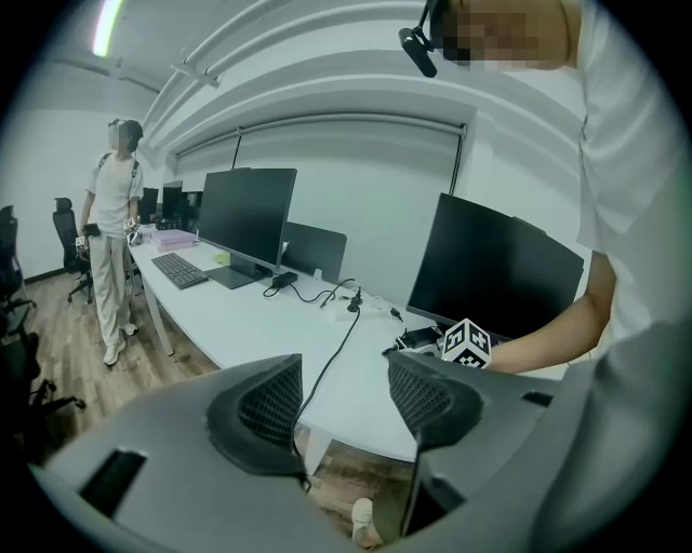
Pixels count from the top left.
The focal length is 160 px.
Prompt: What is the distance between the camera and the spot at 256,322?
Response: 41.8 centimeters

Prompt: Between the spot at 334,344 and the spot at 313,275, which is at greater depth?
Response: The spot at 313,275

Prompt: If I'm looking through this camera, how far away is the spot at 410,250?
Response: 88.7 centimeters

